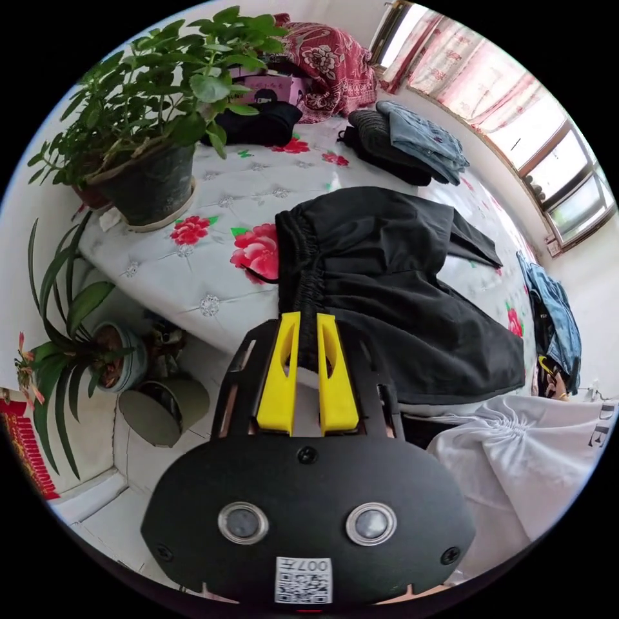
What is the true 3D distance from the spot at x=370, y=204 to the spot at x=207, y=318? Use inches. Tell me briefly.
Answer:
About 15.8 inches.
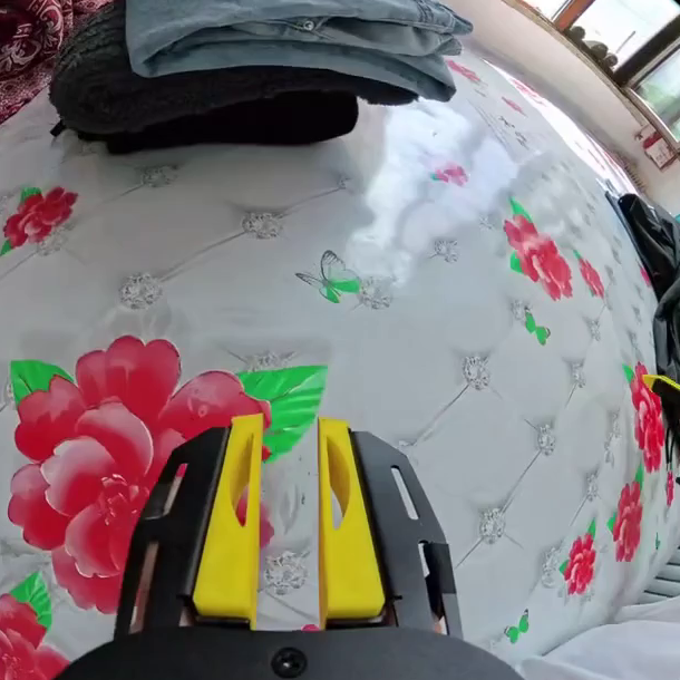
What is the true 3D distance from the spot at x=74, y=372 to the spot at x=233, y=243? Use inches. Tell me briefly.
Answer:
About 6.5 inches.
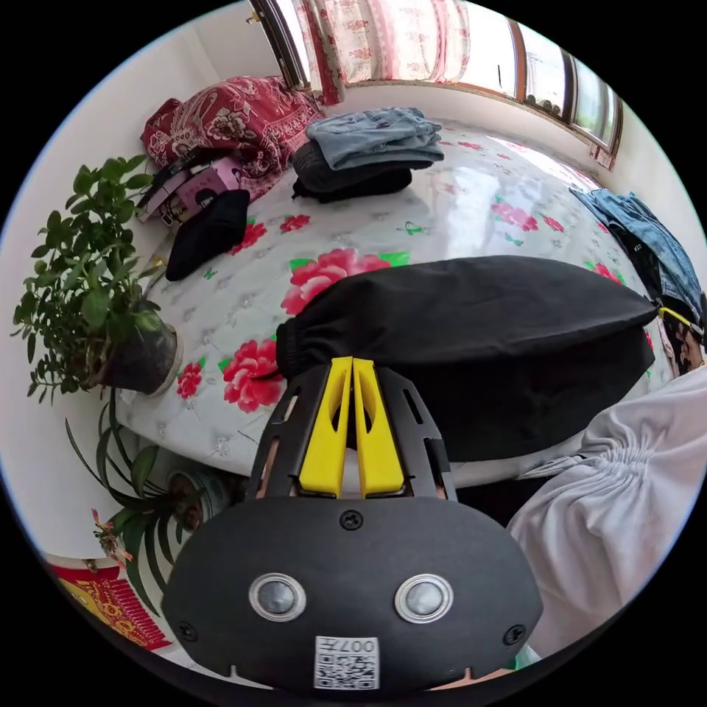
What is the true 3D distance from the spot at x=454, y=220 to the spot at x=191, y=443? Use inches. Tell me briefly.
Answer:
About 29.2 inches.
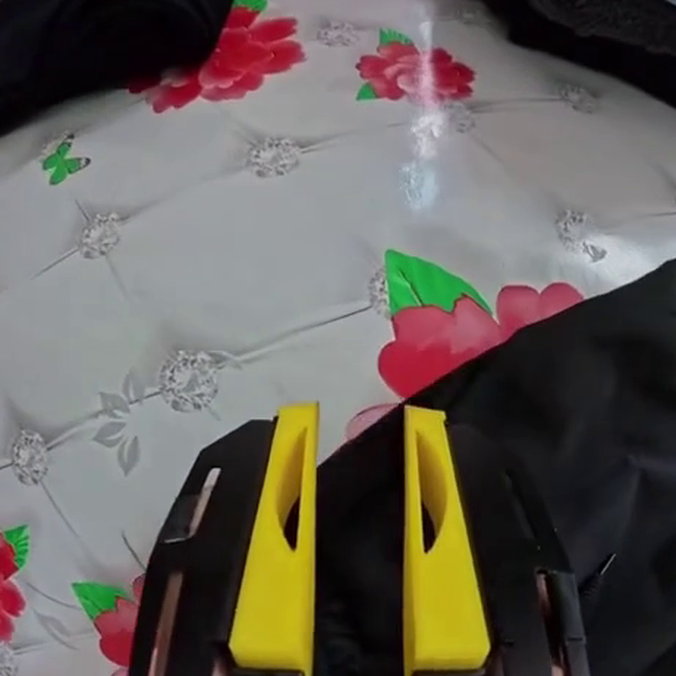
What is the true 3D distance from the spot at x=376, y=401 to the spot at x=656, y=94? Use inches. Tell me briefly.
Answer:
About 14.7 inches.
